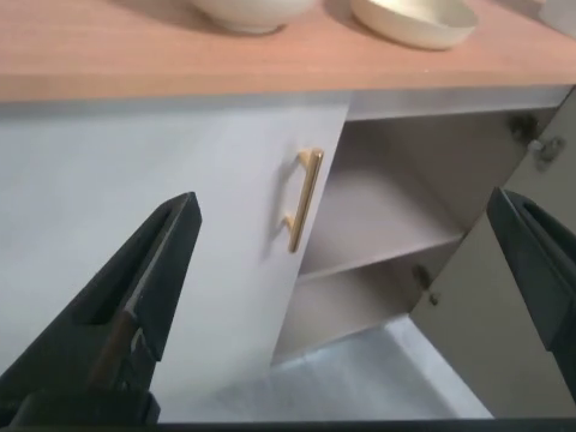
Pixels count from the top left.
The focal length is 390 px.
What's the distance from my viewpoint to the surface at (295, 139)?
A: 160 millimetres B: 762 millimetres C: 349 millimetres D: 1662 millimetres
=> C
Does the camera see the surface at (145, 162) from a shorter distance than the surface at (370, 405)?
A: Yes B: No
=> A
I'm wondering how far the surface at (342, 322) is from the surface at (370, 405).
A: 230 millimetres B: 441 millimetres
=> A
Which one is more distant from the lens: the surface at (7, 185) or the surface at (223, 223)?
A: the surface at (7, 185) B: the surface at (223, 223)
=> B
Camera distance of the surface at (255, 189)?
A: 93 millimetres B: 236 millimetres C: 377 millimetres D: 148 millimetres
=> C
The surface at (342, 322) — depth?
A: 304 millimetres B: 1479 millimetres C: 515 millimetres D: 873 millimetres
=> D
